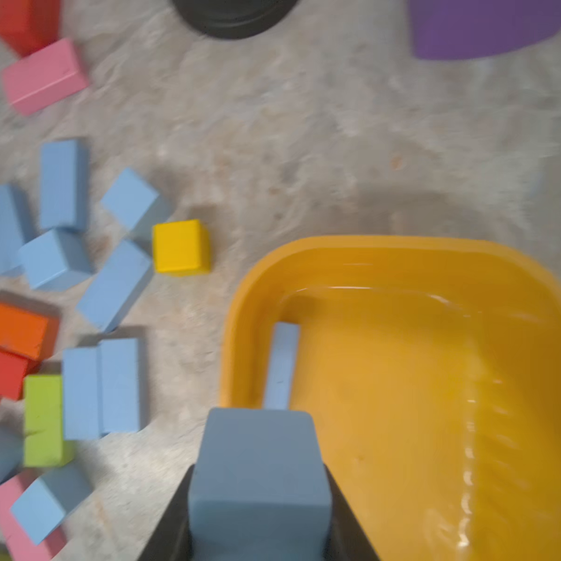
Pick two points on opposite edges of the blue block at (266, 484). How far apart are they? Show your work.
Real span ≈ 3.0 cm
Opposite edges: (190, 484), (329, 484)
Span in the image = 329 − 190 = 139 px
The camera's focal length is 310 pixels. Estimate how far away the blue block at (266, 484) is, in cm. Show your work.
Distance = focal length × real span / span in the image = 310 × 3.0 / 139 = 6.7 cm
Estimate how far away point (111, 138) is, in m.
0.250
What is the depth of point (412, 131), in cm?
21.8
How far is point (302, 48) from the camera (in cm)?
23.2
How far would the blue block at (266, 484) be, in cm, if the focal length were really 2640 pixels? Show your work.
Distance = focal length × real span / span in the image = 2640 × 3.0 / 139 = 57.0 cm
